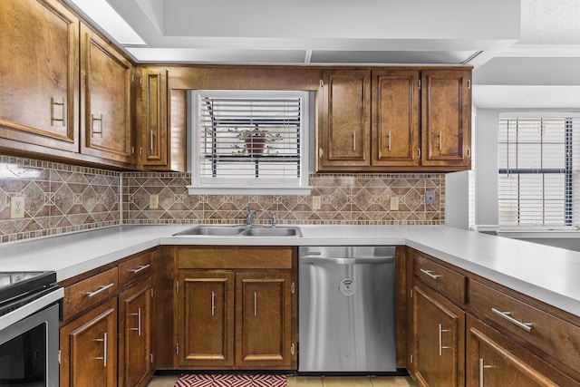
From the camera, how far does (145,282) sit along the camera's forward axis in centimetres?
200

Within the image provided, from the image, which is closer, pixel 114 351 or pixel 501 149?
pixel 114 351

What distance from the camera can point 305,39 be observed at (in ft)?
6.99

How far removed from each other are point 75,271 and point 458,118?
98.0 inches

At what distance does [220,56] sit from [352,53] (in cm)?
89

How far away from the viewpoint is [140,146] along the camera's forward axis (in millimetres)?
2502

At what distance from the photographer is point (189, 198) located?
9.36 feet

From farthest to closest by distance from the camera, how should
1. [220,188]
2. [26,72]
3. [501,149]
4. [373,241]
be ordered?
[501,149] > [220,188] > [373,241] > [26,72]

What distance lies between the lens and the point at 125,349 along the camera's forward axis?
1.77 metres

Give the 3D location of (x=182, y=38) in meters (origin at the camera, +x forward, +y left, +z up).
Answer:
(2.12, 0.65, 0.93)

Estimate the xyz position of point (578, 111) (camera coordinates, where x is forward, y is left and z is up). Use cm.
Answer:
(364, -299, 85)

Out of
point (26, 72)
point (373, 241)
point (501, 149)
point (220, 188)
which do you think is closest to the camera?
point (26, 72)

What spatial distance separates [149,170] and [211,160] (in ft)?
1.68

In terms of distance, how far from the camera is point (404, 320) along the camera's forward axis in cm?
218

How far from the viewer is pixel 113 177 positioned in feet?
9.12

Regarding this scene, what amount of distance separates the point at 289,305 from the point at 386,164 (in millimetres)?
1197

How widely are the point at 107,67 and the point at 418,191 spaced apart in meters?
2.41

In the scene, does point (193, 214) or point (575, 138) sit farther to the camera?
point (575, 138)

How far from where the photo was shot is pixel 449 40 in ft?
7.02

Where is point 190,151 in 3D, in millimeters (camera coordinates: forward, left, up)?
(2869, 810, 340)

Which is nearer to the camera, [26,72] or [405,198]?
[26,72]

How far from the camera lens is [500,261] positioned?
1.36 m

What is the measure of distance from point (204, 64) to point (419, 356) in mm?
2351
